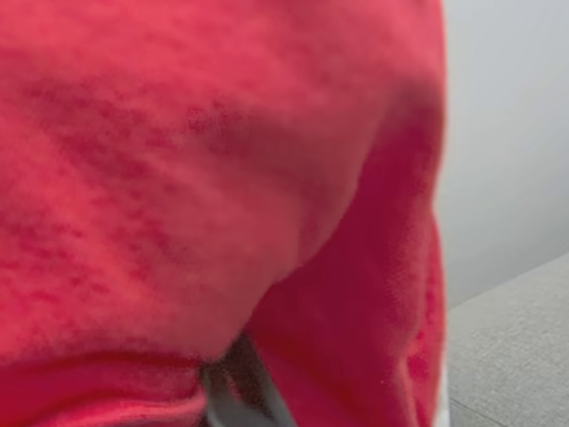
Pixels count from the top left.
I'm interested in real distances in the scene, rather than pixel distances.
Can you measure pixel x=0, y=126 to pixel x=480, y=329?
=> about 61.8 cm
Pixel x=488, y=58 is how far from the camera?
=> about 101.4 cm
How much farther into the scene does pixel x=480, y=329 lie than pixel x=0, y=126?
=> about 57.3 cm
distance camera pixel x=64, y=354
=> about 6.7 cm
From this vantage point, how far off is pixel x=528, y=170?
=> about 114.4 cm
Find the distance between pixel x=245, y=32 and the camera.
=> about 7.2 cm
